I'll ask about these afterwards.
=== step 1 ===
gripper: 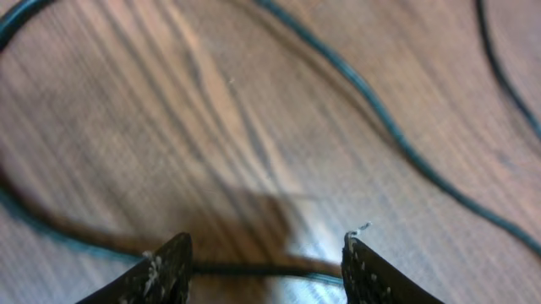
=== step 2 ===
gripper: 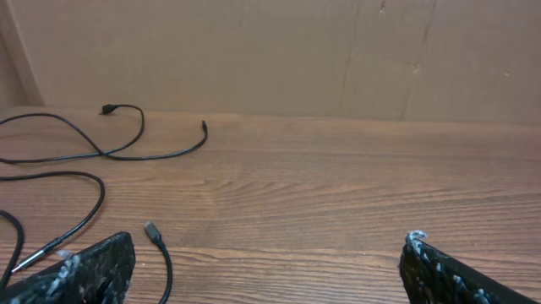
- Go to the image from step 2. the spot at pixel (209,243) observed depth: 304 mm
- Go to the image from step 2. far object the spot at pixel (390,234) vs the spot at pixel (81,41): the spot at pixel (81,41)
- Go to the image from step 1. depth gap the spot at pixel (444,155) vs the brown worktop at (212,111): 29 mm
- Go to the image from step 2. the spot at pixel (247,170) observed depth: 428 mm
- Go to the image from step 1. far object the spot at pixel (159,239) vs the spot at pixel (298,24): the spot at pixel (298,24)
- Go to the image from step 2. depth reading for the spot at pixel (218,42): 551 mm
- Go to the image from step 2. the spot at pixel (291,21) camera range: 531 mm
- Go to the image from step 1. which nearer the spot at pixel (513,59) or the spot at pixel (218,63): the spot at pixel (218,63)
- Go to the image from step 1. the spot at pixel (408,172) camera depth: 144 mm
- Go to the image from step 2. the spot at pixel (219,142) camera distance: 500 mm
